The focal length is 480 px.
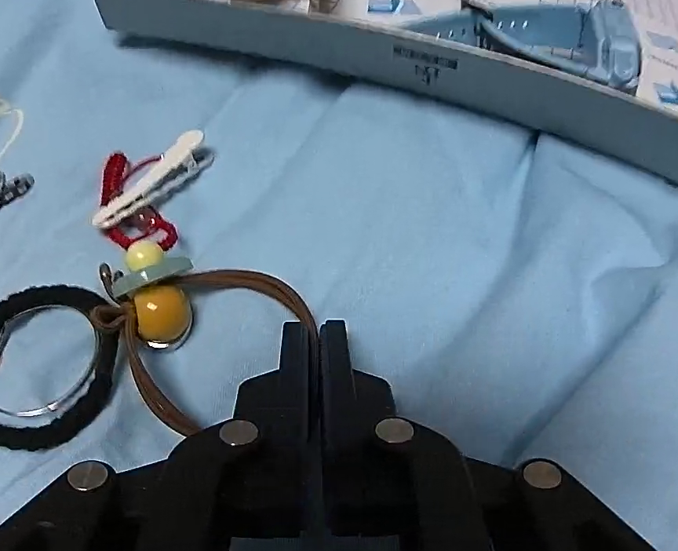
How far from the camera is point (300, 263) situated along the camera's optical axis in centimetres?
13.9

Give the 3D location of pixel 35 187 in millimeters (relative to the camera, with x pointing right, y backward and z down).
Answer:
(-127, -172, -34)

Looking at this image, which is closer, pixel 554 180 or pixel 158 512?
pixel 158 512

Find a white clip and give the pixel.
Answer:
(151, 187)

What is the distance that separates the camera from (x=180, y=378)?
0.120 meters

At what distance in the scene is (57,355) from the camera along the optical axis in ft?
0.388

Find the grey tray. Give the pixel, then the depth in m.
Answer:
[457, 73], 0.153 m

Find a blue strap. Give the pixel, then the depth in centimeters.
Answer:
(559,38), 16.6 centimeters

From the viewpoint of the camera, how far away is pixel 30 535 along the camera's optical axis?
5.2 centimetres

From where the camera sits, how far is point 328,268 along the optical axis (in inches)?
5.37

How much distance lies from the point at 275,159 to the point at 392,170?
44 millimetres

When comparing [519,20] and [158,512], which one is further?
[519,20]

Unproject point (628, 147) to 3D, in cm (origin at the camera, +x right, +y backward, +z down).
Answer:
(10.4, -14.5, -4.1)

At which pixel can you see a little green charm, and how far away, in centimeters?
[149, 263], 12.6 centimeters

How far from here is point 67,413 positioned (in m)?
0.106

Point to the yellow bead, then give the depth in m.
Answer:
[161,314], 0.123 m

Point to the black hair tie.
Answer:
(30, 375)

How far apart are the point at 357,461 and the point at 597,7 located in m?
0.176

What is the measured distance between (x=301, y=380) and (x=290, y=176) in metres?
0.087

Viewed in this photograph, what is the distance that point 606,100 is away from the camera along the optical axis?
13.5 centimetres

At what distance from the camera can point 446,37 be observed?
0.169m

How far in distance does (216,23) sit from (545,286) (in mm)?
161

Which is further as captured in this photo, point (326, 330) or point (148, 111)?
point (148, 111)
